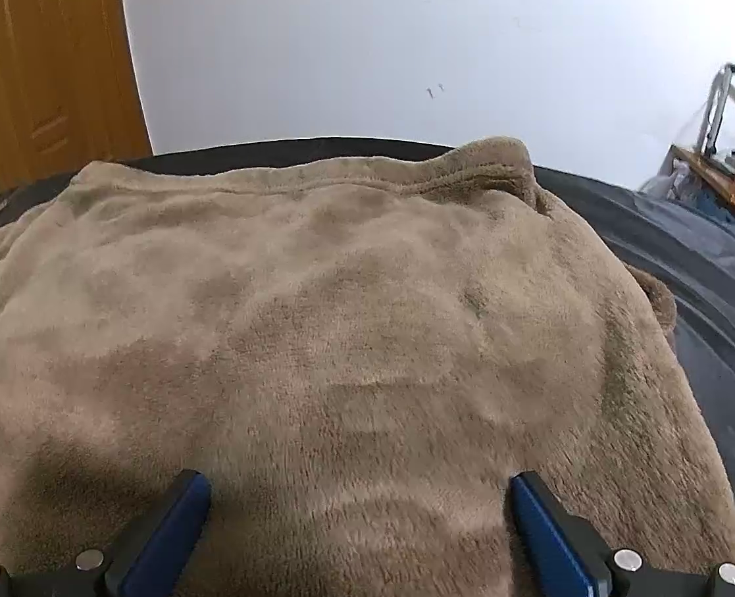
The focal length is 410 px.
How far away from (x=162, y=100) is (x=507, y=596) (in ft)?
6.085

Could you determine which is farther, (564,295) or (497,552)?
(564,295)

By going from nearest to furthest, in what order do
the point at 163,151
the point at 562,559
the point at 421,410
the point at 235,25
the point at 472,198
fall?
1. the point at 562,559
2. the point at 421,410
3. the point at 472,198
4. the point at 235,25
5. the point at 163,151

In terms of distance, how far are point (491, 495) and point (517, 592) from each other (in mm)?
25

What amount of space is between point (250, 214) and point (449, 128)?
1271mm

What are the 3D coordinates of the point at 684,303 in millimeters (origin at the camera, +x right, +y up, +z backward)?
(200, 6, -200)

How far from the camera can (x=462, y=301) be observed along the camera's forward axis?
13.9 centimetres

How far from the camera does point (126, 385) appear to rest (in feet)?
0.352

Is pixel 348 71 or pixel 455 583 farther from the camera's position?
pixel 348 71

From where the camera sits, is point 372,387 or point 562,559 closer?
point 562,559

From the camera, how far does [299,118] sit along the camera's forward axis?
138.5 cm

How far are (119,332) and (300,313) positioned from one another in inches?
2.67

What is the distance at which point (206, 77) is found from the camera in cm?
132.8

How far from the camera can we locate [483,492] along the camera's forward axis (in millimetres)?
87

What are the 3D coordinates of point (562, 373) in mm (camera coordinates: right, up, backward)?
(61, -22, -115)

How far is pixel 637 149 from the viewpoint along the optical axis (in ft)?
3.739

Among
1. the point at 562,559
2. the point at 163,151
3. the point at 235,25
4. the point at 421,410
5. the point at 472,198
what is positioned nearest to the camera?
the point at 562,559

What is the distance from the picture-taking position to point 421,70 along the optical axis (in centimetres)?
119.2

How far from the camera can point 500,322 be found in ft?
0.429

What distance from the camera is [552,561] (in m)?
0.066

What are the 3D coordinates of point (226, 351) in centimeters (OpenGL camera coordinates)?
(-4.3, -1.6, -11.9)

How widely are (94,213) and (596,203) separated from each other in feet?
1.318

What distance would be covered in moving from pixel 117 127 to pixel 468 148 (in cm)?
167.2
